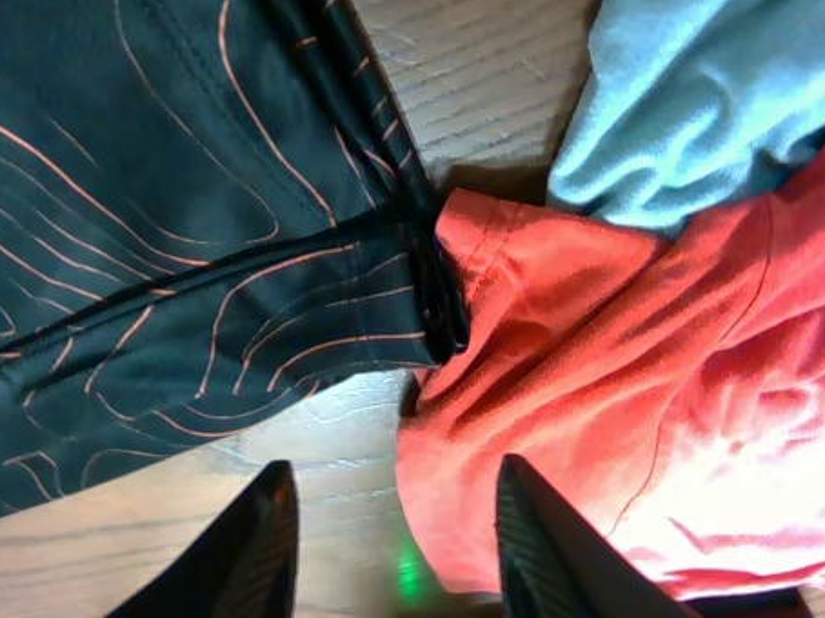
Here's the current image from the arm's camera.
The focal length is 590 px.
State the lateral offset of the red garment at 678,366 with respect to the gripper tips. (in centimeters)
right 8.0
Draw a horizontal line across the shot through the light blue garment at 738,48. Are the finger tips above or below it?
below
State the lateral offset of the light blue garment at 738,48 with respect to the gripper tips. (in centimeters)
right 7.6
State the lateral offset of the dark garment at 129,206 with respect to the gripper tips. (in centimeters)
left 7.4
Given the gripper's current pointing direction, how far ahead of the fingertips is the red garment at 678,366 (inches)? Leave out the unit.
2.8
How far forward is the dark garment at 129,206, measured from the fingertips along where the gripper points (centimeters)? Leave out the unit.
8.8
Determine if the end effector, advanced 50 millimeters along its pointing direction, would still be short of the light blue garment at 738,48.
yes
